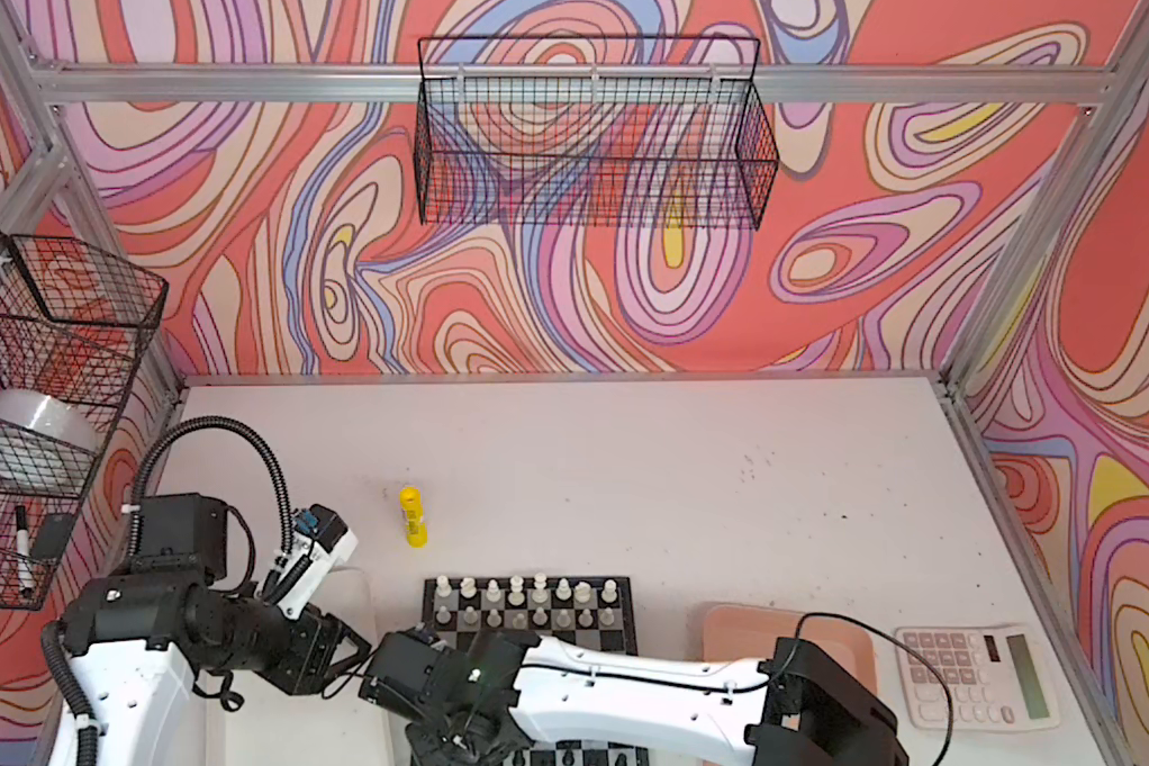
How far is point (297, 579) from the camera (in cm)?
62.7
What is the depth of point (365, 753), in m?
0.882
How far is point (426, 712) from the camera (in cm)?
65.2
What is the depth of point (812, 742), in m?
0.488
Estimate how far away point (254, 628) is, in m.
0.643
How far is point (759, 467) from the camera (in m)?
1.140
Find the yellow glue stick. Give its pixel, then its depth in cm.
(410, 497), 98.5 cm
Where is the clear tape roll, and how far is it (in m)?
(61, 418), 0.746 m
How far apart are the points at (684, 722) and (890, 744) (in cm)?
14.2
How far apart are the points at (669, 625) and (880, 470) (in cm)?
40.3
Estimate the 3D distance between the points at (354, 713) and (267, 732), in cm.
9.5
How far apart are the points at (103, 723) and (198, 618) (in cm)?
8.8
